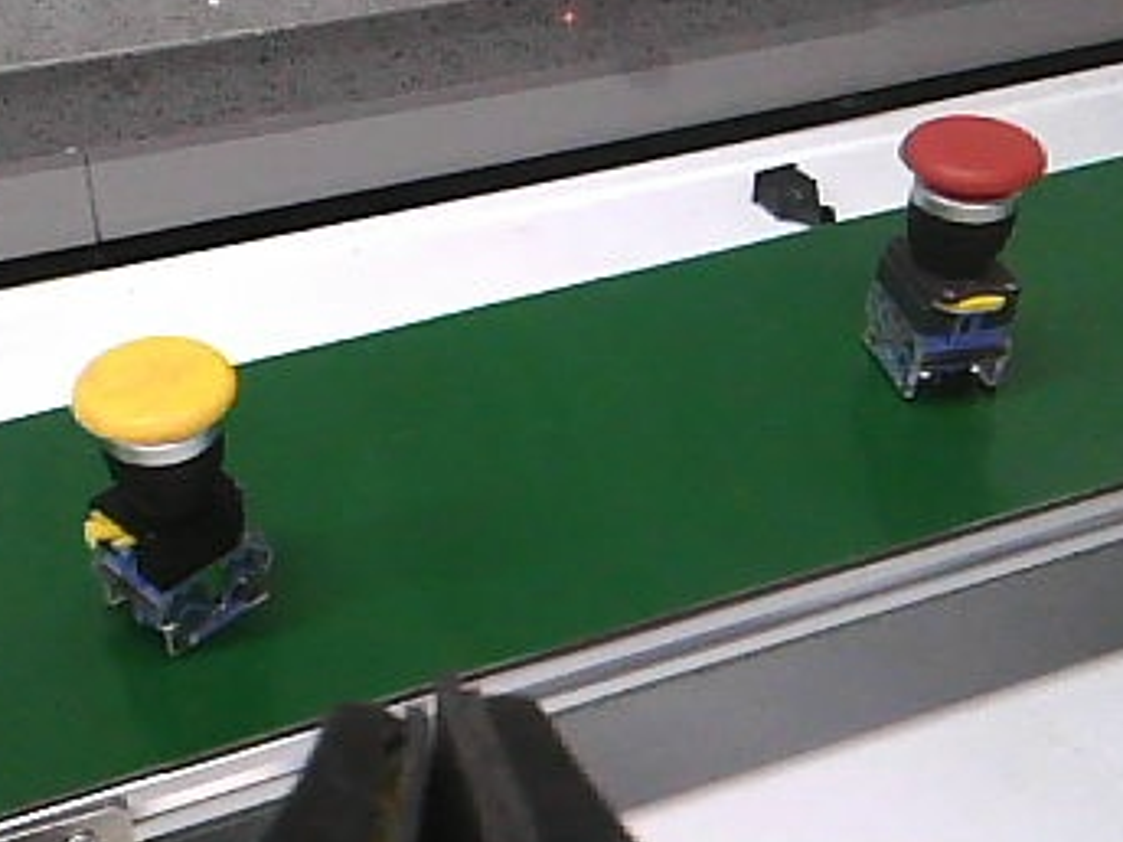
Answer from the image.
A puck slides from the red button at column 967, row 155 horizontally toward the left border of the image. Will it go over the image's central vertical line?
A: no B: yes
B
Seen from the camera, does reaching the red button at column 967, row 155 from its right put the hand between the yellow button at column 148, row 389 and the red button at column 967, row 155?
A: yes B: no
B
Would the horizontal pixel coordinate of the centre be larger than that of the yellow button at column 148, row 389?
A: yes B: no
A
